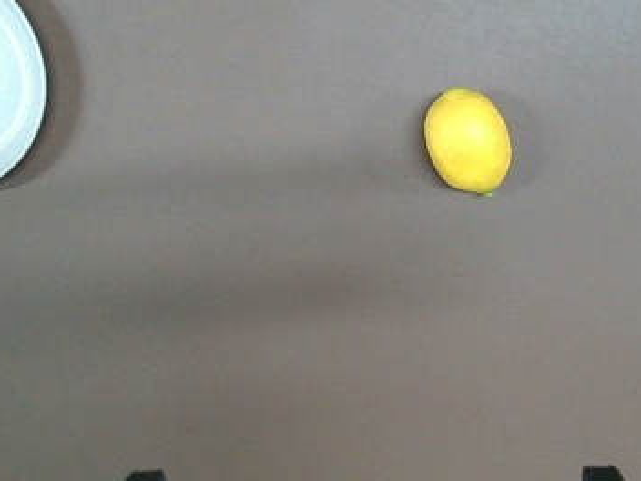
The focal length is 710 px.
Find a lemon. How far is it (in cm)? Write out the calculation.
Location: (467, 141)
Opposite edges: (468, 88), (468, 192)
Span in the image = 192 - 88 = 104 px
True span ≈ 8.0 cm
Distance = focal length * true span / span in the image = 710 * 8.0 / 104 = 54.6 cm
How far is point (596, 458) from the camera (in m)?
0.635
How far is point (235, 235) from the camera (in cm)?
60.7
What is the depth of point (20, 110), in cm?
58.5
